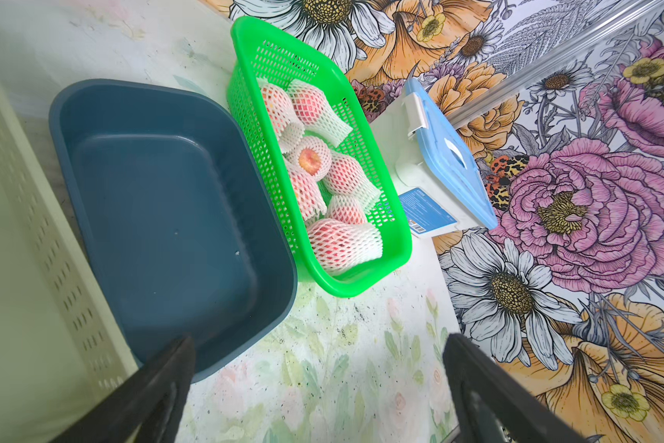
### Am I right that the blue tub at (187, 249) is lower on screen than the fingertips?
no

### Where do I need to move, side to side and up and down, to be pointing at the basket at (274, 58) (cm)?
left by 7.7 centimeters, up by 9.6 centimeters

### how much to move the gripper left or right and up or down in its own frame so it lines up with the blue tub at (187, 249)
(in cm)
left by 14.2 centimeters, down by 7.6 centimeters

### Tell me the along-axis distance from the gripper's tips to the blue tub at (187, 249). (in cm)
16.3 centimeters

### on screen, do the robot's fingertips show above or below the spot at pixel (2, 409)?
above

